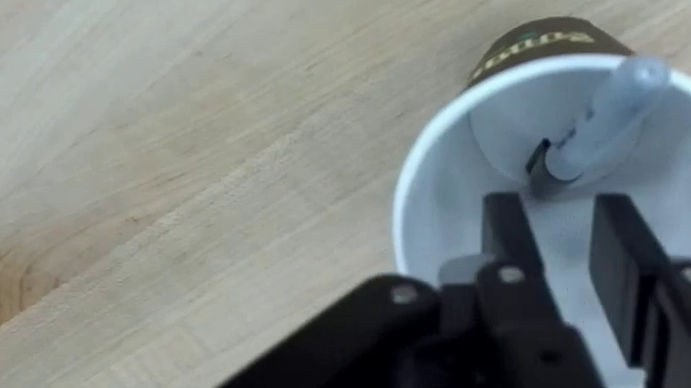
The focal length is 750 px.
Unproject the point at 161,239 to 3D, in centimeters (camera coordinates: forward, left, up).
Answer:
(32.1, 7.5, -1.9)

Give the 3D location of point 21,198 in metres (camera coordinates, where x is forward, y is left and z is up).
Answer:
(0.326, 0.132, -0.002)

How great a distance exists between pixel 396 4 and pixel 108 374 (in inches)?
8.50

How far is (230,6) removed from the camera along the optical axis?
273 millimetres

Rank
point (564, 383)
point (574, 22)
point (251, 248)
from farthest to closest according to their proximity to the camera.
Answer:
point (251, 248)
point (574, 22)
point (564, 383)

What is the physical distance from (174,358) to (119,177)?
88mm

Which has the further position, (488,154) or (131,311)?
(131,311)

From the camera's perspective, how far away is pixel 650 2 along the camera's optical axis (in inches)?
9.53

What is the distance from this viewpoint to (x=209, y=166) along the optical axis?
0.302 m

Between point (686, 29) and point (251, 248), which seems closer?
point (686, 29)

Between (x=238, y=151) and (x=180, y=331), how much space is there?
0.302 feet

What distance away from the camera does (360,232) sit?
30.1 cm

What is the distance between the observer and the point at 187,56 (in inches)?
11.19

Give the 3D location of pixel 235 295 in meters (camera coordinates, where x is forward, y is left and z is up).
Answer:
(0.325, 0.045, -0.042)

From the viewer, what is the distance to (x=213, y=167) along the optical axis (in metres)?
0.301

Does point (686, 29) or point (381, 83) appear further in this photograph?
point (381, 83)

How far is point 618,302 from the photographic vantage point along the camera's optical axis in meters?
0.144

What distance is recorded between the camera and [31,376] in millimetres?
367

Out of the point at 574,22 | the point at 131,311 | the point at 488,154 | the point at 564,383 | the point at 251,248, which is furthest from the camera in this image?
the point at 131,311

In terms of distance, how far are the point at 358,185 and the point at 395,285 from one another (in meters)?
0.173

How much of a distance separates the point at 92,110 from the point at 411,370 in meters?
0.221

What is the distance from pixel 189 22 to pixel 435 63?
9.1 centimetres

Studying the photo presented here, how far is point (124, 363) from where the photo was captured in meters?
0.353
